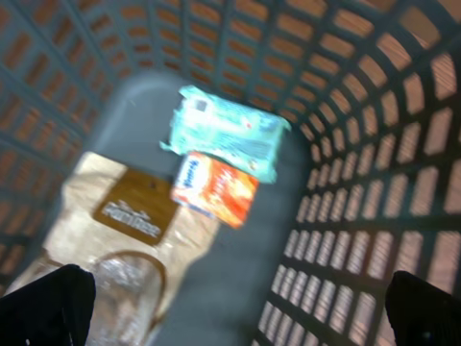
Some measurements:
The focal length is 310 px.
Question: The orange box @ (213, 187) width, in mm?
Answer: I'd say 52 millimeters.

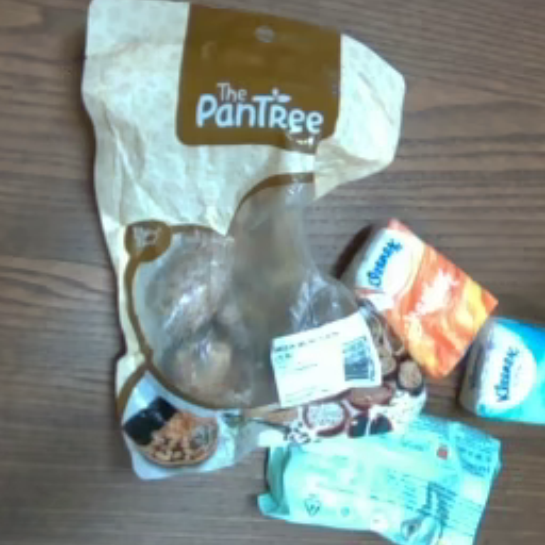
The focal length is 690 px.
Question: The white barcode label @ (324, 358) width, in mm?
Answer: I'd say 32 millimeters.

